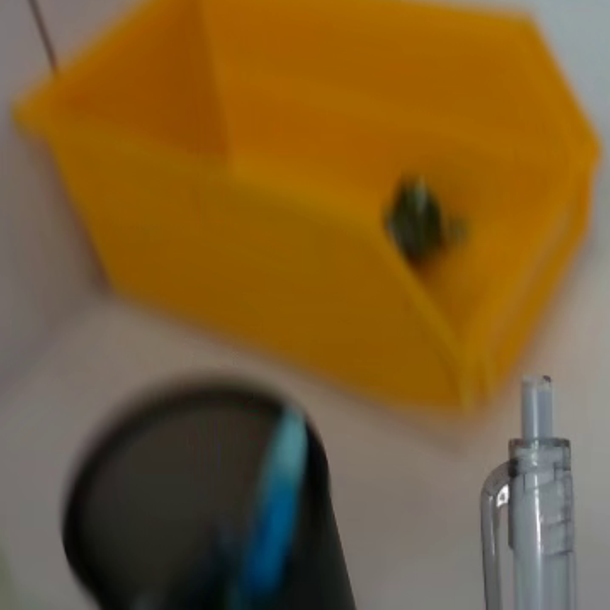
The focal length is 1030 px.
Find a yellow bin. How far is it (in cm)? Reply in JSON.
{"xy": [237, 135], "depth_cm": 56.0}
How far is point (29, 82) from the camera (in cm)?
46.1
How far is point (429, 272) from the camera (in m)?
0.483
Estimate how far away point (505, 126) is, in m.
0.468
